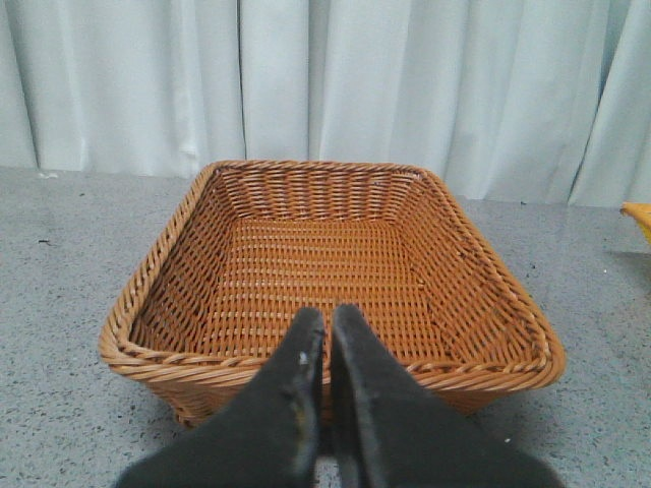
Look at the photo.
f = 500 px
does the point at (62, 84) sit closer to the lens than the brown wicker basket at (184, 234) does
nope
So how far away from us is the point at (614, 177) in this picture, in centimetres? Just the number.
65.2
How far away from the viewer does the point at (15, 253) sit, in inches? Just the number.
18.0
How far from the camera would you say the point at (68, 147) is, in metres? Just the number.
0.669
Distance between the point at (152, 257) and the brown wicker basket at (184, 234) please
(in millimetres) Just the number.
56
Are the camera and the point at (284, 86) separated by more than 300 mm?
yep
